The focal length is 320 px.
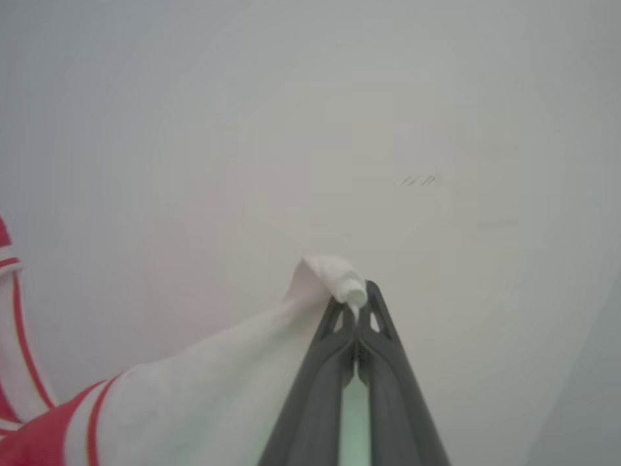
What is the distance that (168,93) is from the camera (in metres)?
0.403

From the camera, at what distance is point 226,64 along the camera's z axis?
39.8 centimetres

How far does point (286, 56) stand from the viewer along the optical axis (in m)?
0.395

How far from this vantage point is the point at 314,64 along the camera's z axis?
15.52 inches

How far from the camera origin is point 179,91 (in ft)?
1.321
